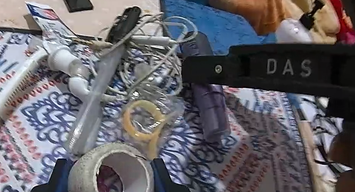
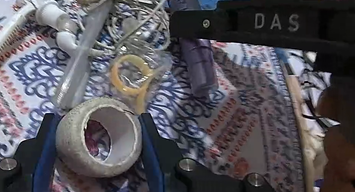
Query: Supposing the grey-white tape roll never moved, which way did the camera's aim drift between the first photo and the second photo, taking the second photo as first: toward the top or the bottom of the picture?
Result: the top
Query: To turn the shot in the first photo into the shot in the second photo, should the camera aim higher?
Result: no
